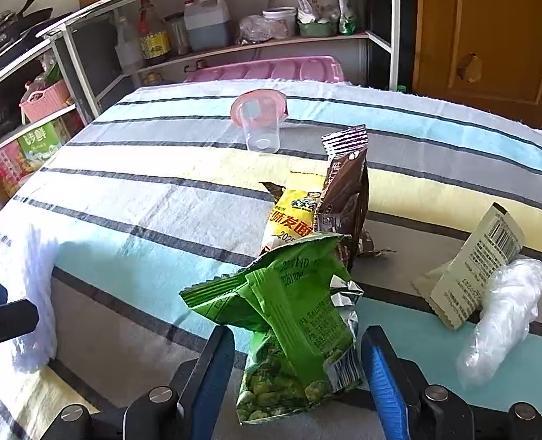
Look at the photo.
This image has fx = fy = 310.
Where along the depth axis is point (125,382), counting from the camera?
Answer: It's 125 mm away.
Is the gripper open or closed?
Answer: The gripper is open, with its fingers spread on either side of the green wrapper.
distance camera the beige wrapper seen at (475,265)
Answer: About 126 mm from the camera.
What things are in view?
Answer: A green wrapper, a yellow and brown wrapper, a small clear plastic cup, crumpled white plastic, a pale packet with a barcode, a striped tablecloth, a pink tray and shelves of household items.
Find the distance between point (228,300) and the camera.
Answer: Its depth is about 101 mm.
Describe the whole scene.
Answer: Several used wrappers and bits of plastic lie on a table covered with a striped cloth. Black gripper fingers reach in from the bottom around a green wrapper. Behind the table are shelves with bottles and containers, and a brown wooden cabinet.
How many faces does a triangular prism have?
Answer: Five faces
